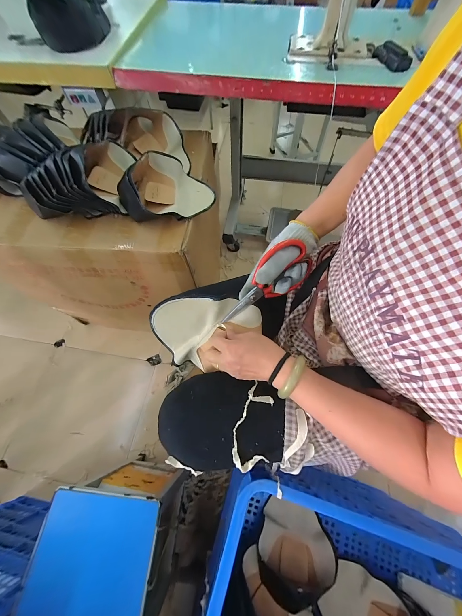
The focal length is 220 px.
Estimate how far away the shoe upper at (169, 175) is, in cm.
55.2
